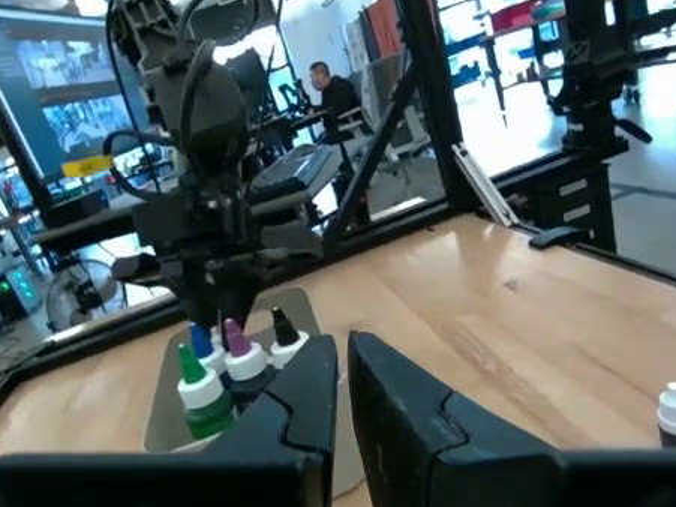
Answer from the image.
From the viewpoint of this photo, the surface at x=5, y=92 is 40 inches away.
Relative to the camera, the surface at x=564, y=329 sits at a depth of 16 inches.
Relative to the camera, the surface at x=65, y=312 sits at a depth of 126 inches.
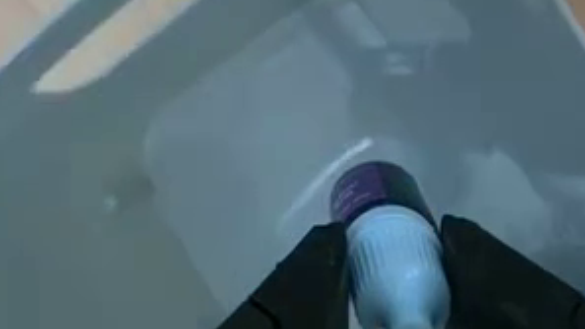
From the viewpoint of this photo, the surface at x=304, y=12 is 7 inches away.
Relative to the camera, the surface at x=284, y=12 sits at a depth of 7 inches.
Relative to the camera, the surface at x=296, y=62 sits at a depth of 7 inches.
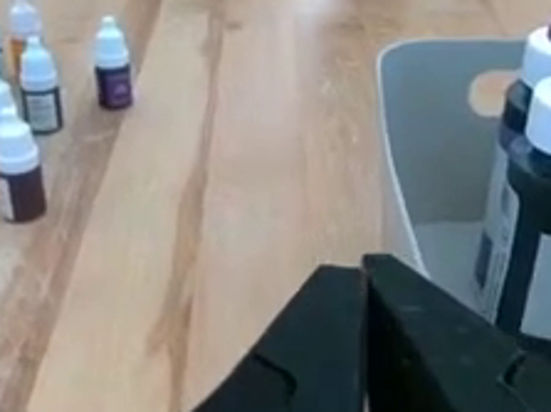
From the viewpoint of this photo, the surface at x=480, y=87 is 12 inches away.
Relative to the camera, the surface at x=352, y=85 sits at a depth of 18 inches.
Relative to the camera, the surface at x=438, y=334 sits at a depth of 3 inches.
